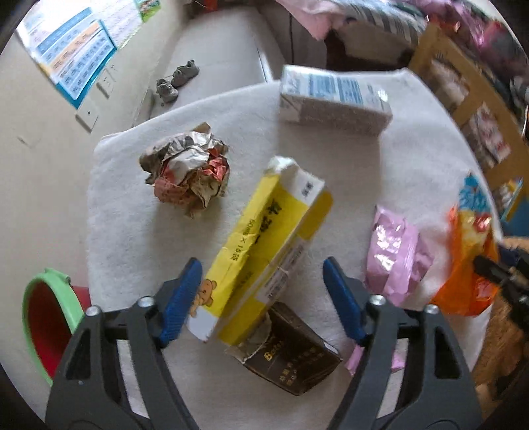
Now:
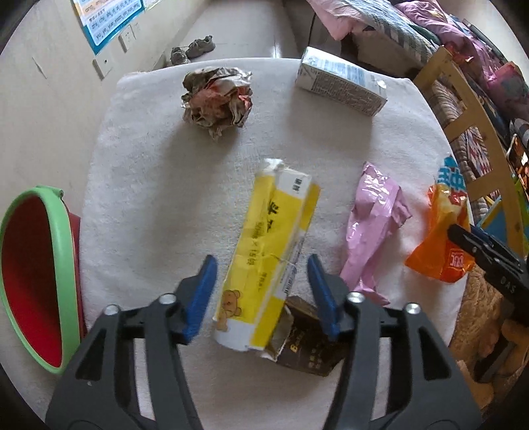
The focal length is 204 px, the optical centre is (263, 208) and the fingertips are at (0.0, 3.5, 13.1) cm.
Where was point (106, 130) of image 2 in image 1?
[92, 211]
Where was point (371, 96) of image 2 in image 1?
[373, 115]
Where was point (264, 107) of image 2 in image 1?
[247, 159]
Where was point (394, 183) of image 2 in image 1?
[413, 232]
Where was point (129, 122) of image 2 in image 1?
[111, 202]
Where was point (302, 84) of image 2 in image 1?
[287, 117]
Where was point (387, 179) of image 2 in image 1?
[404, 229]
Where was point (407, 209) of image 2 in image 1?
[427, 256]
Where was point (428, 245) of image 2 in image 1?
[453, 284]
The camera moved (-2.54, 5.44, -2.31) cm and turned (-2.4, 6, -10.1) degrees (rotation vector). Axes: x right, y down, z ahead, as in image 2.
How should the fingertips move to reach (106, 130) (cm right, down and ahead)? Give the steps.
In image 1: (92, 211)
Lens distortion: too large to triangulate
Estimated depth ≈ 17.5 cm
Right of the camera ≈ -18.8 cm
Down from the camera ≈ -9.4 cm
From the fingertips = (right, down, depth) − fingertips = (-18.8, -9.4, 17.5) − (0.0, 3.5, 13.1) = (-18.8, -12.9, 4.4) cm
Between the fingers? no
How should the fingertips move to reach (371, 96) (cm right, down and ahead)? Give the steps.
In image 1: (373, 115)
Lens distortion: too large to triangulate
Estimated depth ≈ 18.7 cm
Right of the camera ≈ 12.6 cm
Down from the camera ≈ -13.2 cm
From the fingertips = (right, down, depth) − fingertips = (12.6, -13.2, 18.7) − (0.0, 3.5, 13.1) = (12.6, -16.7, 5.6) cm
Between the fingers? no
